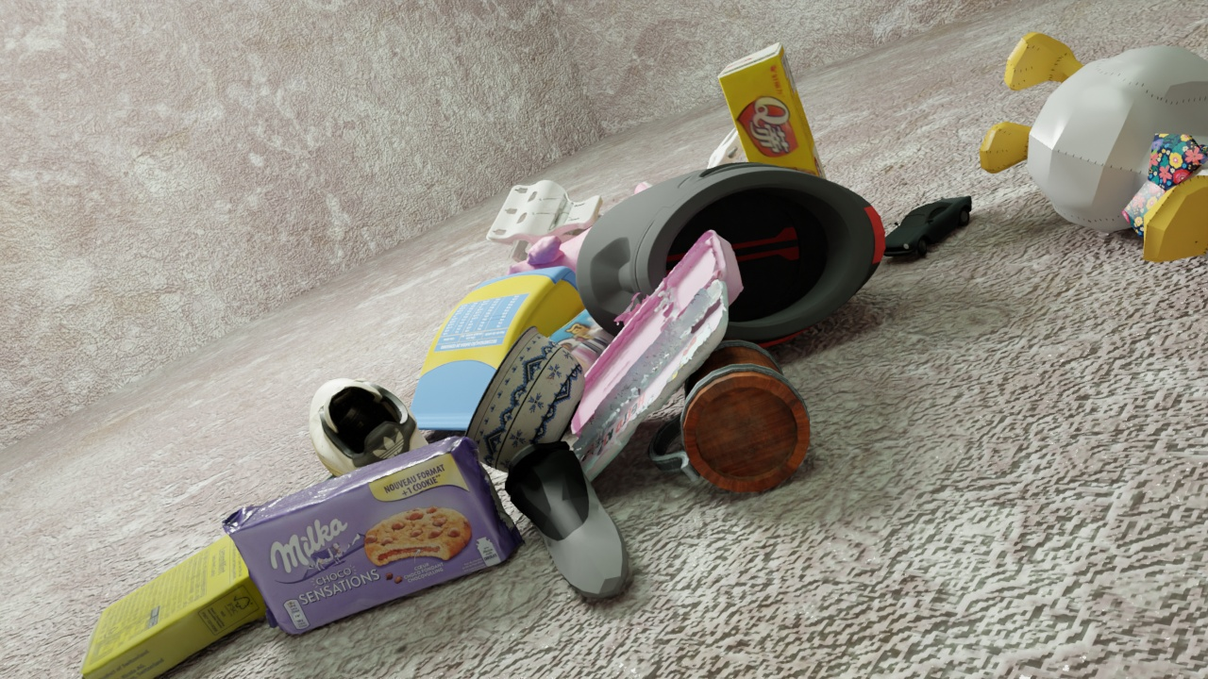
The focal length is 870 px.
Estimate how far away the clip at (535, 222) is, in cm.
115.9
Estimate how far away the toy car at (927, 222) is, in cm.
85.6
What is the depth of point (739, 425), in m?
0.56
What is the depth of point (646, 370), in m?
0.64
